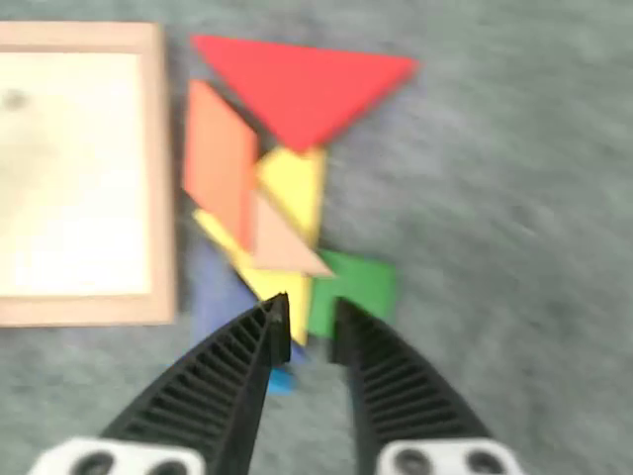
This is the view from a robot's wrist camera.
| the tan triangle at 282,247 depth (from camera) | 187 mm |
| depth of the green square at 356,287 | 191 mm |
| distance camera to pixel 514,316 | 200 mm |
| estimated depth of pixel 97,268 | 191 mm |
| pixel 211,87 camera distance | 187 mm |
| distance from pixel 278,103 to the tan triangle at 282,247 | 59 mm |
